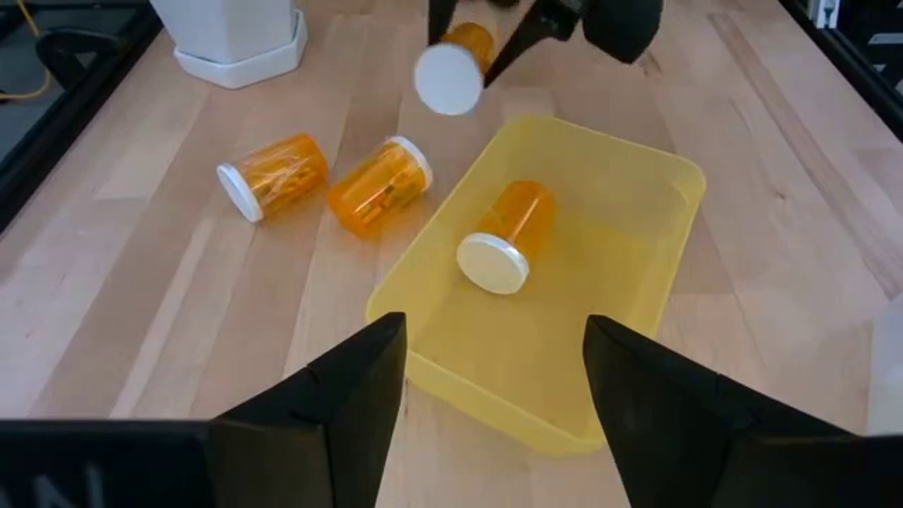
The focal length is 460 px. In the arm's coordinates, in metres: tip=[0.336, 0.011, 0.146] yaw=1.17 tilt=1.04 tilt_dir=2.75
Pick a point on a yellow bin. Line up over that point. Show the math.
Yellow bin: pixel (494, 345)
Where the gripper would land: (482, 494)
Error right in the image ≈ 0.010 m
Error up in the image ≈ 0.082 m
Image right, in the arm's axes = (cos(yaw), sin(yaw)) = (cos(1.17), sin(1.17)) = (0.390, 0.921)
Image up, in the arm's axes = (-sin(yaw), cos(yaw)) = (-0.921, 0.390)
Move = error right · image right + error up · image up = 0.010 · (0.390, 0.921) + 0.082 · (-0.921, 0.390) = (-0.072, 0.041) m
Target = tip + move = (0.336, 0.011) + (-0.072, 0.041) = (0.264, 0.052) m
Length of the move = √((-0.072)² + 0.041²) = 0.083 m
Lined up before moving (within 0.02 m)? 0.083 ≥ 0.02, so no
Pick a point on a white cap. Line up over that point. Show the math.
White cap: pixel (494, 263)
Where the gripper would land: (482, 494)
Error right in the image ≈ 0.010 m
Error up in the image ≈ 0.120 m
Image right, in the arm's axes = (cos(yaw), sin(yaw)) = (cos(1.17), sin(1.17)) = (0.390, 0.921)
Image up, in the arm's axes = (-sin(yaw), cos(yaw)) = (-0.921, 0.390)
Move = error right · image right + error up · image up = 0.010 · (0.390, 0.921) + 0.120 · (-0.921, 0.390) = (-0.107, 0.056) m
Target = tip + move = (0.336, 0.011) + (-0.107, 0.056) = (0.229, 0.067) m
Length of the move = √((-0.107)² + 0.056²) = 0.121 m
Lined up before moving (within 0.02 m)? 0.121 ≥ 0.02, so no
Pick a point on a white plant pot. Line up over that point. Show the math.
White plant pot: pixel (240, 37)
Where the gripper would land: (482, 494)
Error right in the image ≈ -0.212 m
Error up in the image ≈ 0.369 m
Image right, in the arm's axes = (cos(yaw), sin(yaw)) = (cos(1.17), sin(1.17)) = (0.390, 0.921)
Image up, in the arm's axes = (-sin(yaw), cos(yaw)) = (-0.921, 0.390)
Move = error right · image right + error up · image up = -0.212 · (0.390, 0.921) + 0.369 · (-0.921, 0.390) = (-0.423, -0.051) m
Target = tip + move = (0.336, 0.011) + (-0.423, -0.051) = (-0.087, -0.040) m
Length of the move = √((-0.423)² + (-0.051)²) = 0.426 m
Lined up before moving (within 0.02 m)? 0.426 ≥ 0.02, so no
